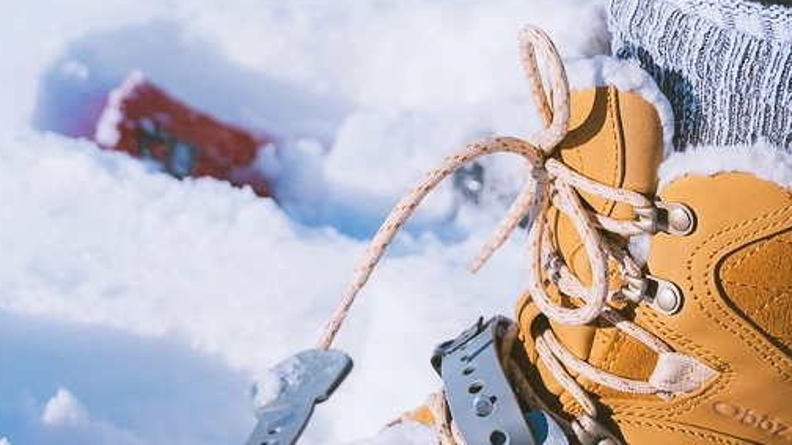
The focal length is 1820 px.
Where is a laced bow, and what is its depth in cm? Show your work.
Position in the image: (542, 250)
Edges: (520, 32), (634, 392)
Size in the image = √((634 - 520)² + (392 - 32)²) = 378 px
Physical size ≈ 12.1 cm
Distance from the camera = focal length × physical size / size in the image = 1820 × 12.1 / 378 = 58.3 cm
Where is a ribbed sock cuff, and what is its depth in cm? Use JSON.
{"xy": [784, 73], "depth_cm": 55.1}
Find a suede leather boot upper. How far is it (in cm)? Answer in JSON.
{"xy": [645, 367], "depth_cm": 59.3}
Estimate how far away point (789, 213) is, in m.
0.560
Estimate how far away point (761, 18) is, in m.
0.546
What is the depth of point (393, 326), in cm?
82.9
